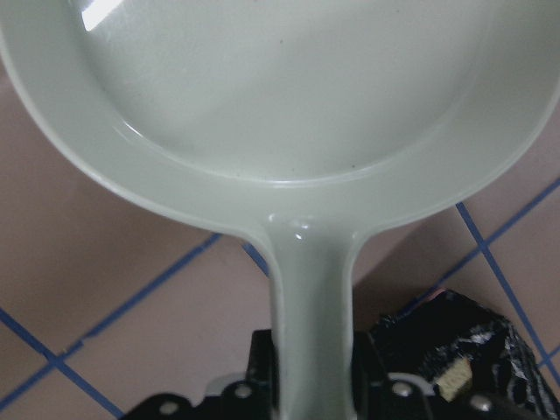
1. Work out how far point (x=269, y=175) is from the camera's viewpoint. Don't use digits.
Two hundred four millimetres
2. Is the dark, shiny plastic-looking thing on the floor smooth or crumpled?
It is crumpled.
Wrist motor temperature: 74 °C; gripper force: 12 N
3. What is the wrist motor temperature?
74 °C
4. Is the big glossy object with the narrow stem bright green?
No, the big glossy object is white or very pale.
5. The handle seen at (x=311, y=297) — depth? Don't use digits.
One hundred forty-seven millimetres
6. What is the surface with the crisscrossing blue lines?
It looks like a tiled floor.
